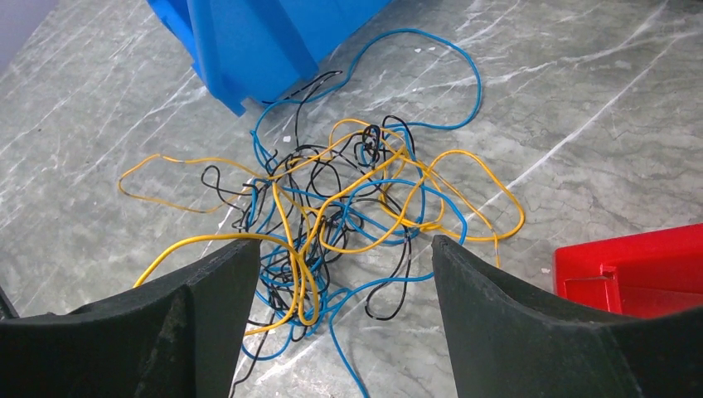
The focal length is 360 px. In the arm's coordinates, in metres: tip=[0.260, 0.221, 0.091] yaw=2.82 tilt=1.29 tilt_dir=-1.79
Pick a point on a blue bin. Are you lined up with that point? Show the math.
Blue bin: pixel (257, 41)
Spot straight below the gripper: (394, 276)
Offset right in the image ~ -0.073 m
Offset up in the image ~ 0.153 m
Image right, in the arm's axes = (cos(yaw), sin(yaw)) = (cos(2.82), sin(2.82)) = (-0.949, 0.316)
Image up, in the arm's axes = (-sin(yaw), cos(yaw)) = (-0.316, -0.949)
Move = offset right * image right + offset up * image up = -0.073 * (-0.949, 0.316) + 0.153 * (-0.316, -0.949) = (0.021, -0.168) m
Goal = tip + move = (0.260, 0.221) + (0.021, -0.168) = (0.281, 0.053) m
Length of the move = sqrt(0.021**2 + (-0.168)**2) = 0.169 m
Lined up (within 0.02 m)? 0.169 >= 0.02, so no
